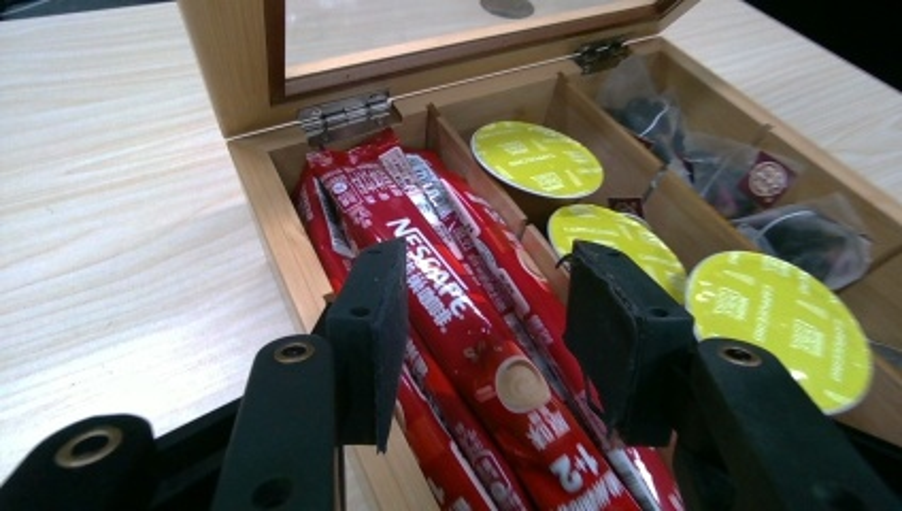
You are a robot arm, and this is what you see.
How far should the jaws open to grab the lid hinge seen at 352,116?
1.3 cm

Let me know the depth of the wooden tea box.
15.8 cm

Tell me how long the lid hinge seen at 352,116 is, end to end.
3.5 cm

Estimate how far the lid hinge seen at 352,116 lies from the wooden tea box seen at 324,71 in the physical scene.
2.3 cm

